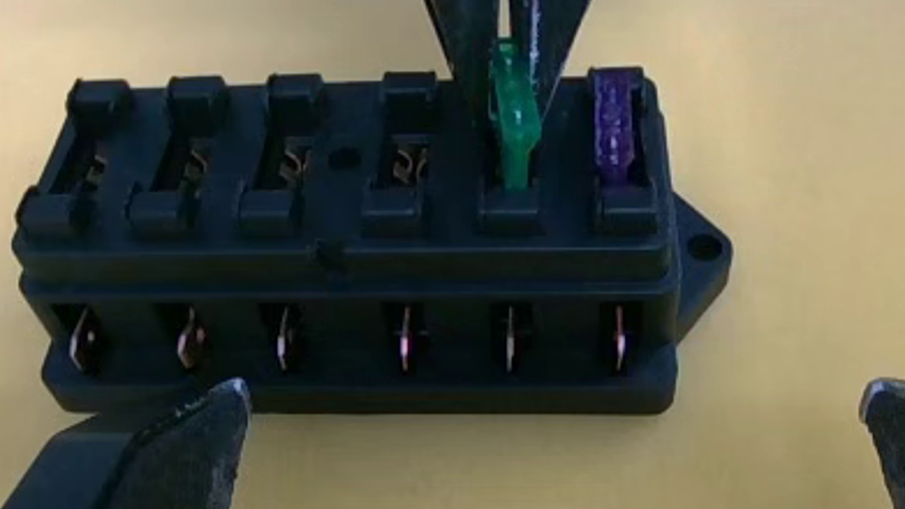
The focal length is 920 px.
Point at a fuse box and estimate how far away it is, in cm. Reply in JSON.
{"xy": [357, 260], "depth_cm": 11.8}
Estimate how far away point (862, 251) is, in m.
0.14
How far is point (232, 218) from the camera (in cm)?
12.1
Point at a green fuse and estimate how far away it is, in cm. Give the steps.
Position in the image: (510, 137)
Endpoints: (516, 42), (516, 190)
Size in the image = 190 - 42 = 148 px
Physical size: about 1.9 cm
Distance from the camera = focal length * physical size / size in the image = 920 * 1.9 / 148 = 11.8 cm
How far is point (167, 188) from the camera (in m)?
0.13
